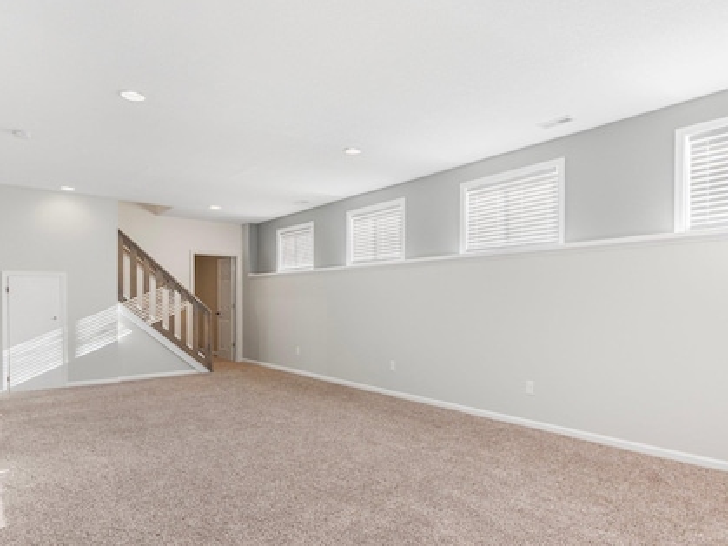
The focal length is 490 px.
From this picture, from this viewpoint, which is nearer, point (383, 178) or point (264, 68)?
point (264, 68)

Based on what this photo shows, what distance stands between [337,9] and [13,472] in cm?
382

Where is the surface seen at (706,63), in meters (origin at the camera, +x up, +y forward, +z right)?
(1.38, 3.13, 2.27)

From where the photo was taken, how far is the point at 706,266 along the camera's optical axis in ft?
11.4

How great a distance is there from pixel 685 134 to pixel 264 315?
724cm

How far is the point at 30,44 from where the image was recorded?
10.2 feet

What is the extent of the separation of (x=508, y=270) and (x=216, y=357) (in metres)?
7.30

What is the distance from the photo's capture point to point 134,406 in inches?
228

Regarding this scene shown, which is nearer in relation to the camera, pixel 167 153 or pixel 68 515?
pixel 68 515

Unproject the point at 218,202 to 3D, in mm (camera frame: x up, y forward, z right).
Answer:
(1070, 7753, -2226)

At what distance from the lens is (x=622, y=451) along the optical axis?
12.6 feet

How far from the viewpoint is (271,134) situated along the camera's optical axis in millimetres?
4648

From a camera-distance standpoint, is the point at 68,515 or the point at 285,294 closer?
the point at 68,515

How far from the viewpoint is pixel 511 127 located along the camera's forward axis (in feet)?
14.3

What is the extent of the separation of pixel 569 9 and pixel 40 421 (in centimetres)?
585

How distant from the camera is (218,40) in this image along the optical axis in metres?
3.02

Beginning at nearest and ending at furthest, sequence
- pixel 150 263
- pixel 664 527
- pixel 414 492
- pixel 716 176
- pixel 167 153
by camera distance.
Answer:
1. pixel 664 527
2. pixel 414 492
3. pixel 716 176
4. pixel 167 153
5. pixel 150 263

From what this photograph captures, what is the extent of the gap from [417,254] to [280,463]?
3.27 metres

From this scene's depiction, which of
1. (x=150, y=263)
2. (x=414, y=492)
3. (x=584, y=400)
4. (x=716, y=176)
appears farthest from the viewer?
(x=150, y=263)

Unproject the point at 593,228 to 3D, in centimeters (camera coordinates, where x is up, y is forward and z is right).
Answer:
(40, 429, 209)

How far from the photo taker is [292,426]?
4.74 m

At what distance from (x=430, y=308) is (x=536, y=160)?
81.4 inches

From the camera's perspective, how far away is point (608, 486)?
3.09 m
